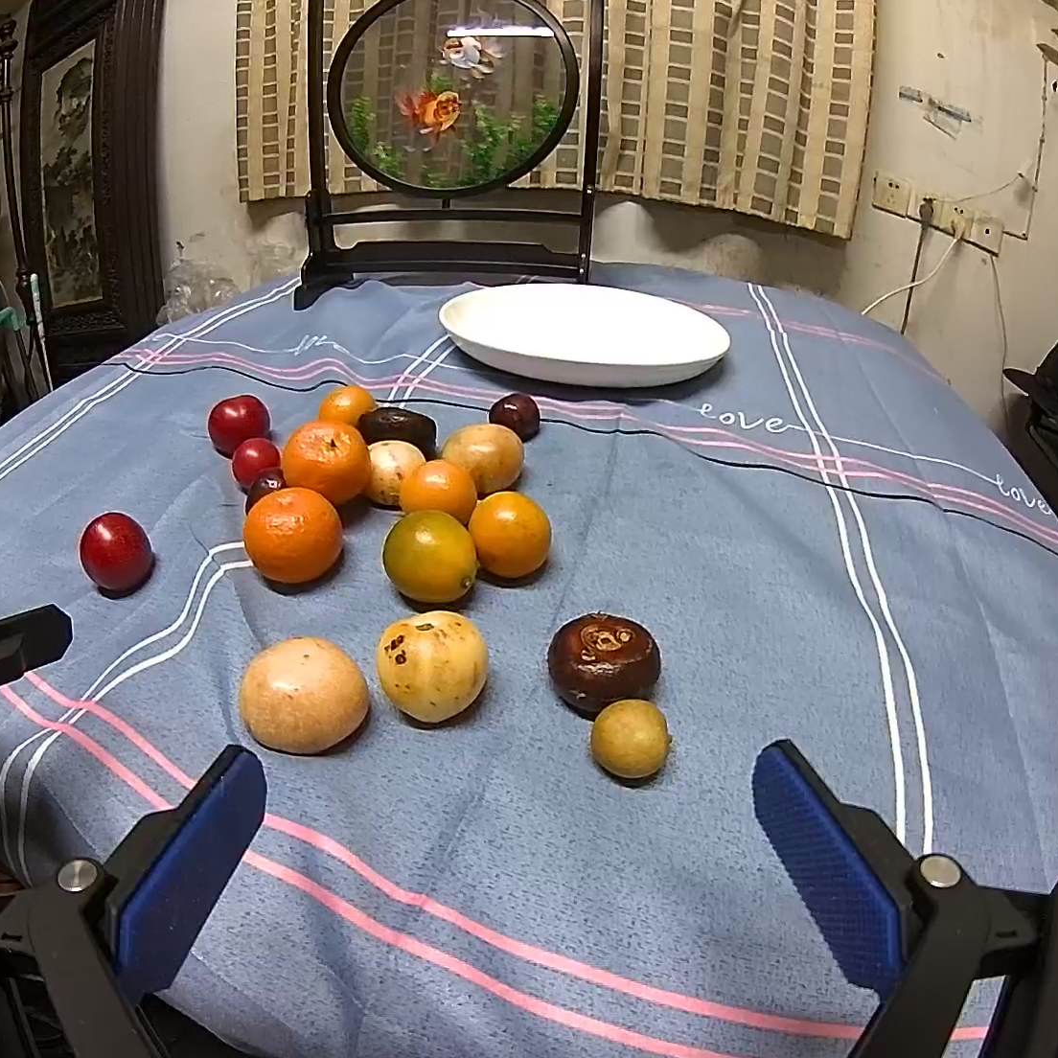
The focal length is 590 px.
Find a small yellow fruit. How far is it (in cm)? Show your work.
Position in the image: (630, 738)
Endpoints: (602, 770), (661, 711)
Span in pixels = √((661 - 602)² + (770 - 711)²) = 83 px
True span ≈ 2.7 cm
Depth = focal length × true span / span in pixels = 590 × 2.7 / 83 = 19.2 cm
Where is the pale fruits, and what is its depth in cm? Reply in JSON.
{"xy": [304, 695], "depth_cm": 17.9}
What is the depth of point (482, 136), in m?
0.540
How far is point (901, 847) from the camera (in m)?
0.066
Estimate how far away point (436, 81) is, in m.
0.496
